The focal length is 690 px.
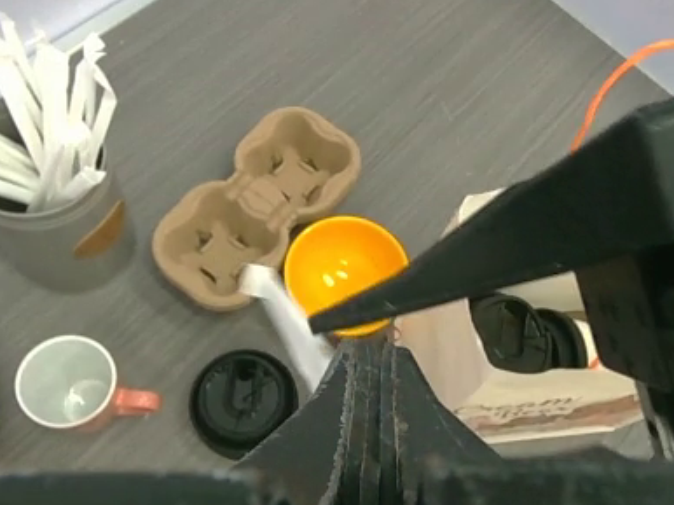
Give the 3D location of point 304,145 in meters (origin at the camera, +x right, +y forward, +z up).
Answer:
(-0.031, 0.686, 0.105)

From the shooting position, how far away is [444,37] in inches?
31.67

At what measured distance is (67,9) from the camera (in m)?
0.748

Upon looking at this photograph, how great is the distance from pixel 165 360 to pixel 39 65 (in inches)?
10.32

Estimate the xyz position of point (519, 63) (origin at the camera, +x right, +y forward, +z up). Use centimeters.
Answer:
(21.7, 80.3, 22.4)

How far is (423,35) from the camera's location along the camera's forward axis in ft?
2.629

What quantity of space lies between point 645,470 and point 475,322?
46.5cm

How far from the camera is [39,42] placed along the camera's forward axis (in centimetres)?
48.1

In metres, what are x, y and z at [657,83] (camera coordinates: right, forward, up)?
(0.399, 0.826, 0.211)

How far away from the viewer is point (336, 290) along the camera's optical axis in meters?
0.630

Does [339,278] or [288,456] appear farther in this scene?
[339,278]

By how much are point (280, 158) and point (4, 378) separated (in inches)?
12.39

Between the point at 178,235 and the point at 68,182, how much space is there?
134 mm

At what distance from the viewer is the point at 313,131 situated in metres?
0.670

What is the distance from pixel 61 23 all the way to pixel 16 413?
41.2cm

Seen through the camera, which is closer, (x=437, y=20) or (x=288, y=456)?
(x=288, y=456)

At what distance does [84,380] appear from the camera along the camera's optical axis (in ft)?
1.923

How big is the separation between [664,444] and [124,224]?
508 mm

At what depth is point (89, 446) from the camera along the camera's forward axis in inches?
22.87

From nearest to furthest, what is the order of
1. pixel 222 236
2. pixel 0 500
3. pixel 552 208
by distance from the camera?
pixel 0 500, pixel 552 208, pixel 222 236

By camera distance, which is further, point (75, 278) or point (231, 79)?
point (231, 79)

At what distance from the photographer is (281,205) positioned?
0.630m

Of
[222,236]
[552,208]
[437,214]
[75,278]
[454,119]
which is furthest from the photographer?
[454,119]
